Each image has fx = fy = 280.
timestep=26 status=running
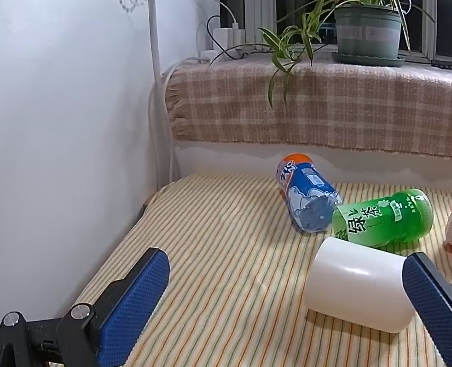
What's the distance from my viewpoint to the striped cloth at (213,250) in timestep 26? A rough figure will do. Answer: Approximately 350 mm
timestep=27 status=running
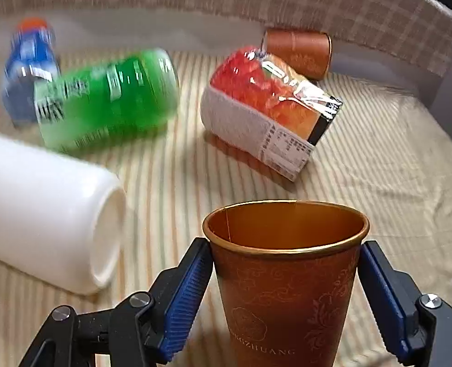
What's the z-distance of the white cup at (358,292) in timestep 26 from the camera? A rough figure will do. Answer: Approximately 194 mm
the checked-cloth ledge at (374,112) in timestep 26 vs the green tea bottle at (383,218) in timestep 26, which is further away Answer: The checked-cloth ledge
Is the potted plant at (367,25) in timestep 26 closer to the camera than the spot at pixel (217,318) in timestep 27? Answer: No
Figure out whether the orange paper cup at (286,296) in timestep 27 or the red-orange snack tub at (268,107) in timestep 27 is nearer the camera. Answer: The orange paper cup
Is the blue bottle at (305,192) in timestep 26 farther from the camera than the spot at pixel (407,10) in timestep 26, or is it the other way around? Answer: The spot at pixel (407,10) in timestep 26
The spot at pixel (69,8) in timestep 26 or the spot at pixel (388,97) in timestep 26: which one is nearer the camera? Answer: The spot at pixel (69,8) in timestep 26
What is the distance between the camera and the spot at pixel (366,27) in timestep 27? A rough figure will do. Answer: Approximately 338 mm
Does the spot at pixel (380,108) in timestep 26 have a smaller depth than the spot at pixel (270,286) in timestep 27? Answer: No
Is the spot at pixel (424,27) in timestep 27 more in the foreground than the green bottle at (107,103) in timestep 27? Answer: No
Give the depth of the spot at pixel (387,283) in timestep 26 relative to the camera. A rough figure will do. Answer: Approximately 184 mm
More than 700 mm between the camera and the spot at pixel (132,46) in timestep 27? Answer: No
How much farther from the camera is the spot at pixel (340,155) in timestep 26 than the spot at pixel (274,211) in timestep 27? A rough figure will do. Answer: 293 mm
